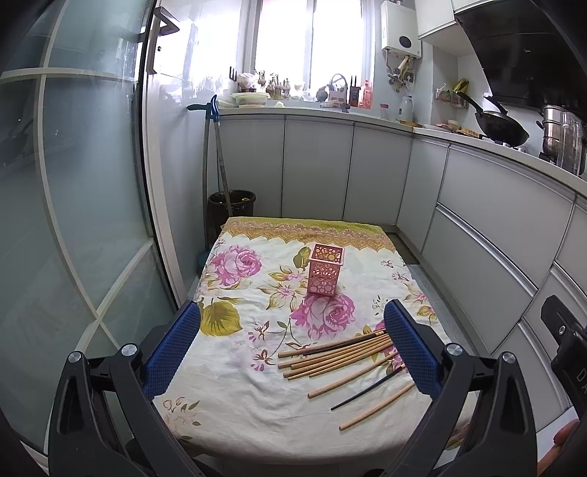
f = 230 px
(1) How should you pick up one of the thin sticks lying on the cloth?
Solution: Grip it gently near its middle so it stays balanced and doesn't snap.
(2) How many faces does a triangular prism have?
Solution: Five faces
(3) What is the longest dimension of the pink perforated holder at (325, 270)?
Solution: 4.9 inches
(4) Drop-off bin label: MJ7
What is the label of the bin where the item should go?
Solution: The item should go in the bin labelled MJ7.
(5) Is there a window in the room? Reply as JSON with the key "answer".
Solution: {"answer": "yes"}
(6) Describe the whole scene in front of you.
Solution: You are in a kitchen with pale grey cabinets, a bright window at the back and a frosted glass panel on the left. In front of you is a table covered with a flower-patterned cloth, holding a pinkish perforated holder and a scatter of thin tan and dark sticks. Your black gripper with blue pads reaches in from the bottom.
